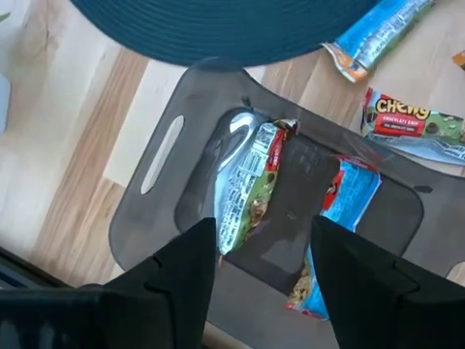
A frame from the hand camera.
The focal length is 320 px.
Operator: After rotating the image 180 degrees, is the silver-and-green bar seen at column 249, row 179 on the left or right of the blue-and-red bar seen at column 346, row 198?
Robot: Right
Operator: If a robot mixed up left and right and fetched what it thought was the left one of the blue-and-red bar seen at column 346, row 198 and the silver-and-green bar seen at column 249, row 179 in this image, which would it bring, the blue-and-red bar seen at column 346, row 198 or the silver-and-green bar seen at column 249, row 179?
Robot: The blue-and-red bar
